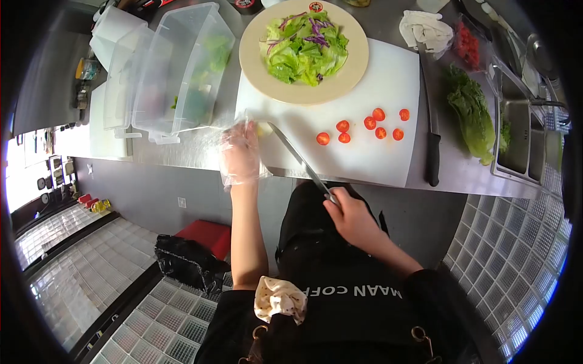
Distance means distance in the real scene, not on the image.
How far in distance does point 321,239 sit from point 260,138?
0.268 metres

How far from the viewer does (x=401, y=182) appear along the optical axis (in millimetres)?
369

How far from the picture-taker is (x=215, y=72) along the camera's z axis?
0.368 meters

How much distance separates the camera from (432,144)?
13.60 inches

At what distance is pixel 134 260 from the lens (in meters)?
1.023

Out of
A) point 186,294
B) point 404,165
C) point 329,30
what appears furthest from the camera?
point 186,294

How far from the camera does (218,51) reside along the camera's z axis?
35.3 cm

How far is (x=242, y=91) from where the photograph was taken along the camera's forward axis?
0.365 m

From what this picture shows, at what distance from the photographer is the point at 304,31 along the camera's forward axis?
0.272 meters

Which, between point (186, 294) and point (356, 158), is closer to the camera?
point (356, 158)

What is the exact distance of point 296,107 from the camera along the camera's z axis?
1.174ft

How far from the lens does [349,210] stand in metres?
0.304

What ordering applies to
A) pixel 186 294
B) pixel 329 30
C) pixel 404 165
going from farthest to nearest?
pixel 186 294 → pixel 404 165 → pixel 329 30

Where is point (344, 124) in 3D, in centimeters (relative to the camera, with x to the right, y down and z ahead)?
(10.2, -9.9, 34.7)

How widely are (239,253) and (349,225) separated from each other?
205 millimetres

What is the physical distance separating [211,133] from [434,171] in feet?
1.798

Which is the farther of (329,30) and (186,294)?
(186,294)

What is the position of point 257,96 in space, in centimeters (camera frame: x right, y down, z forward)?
(-7.2, -16.4, 35.9)

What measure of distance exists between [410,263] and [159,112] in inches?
26.99

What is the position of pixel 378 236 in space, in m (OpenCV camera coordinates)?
(0.153, 0.108, 0.293)

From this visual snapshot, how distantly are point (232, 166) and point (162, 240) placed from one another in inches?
45.26

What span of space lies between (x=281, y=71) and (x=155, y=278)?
1487 millimetres

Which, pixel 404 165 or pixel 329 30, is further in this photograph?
pixel 404 165
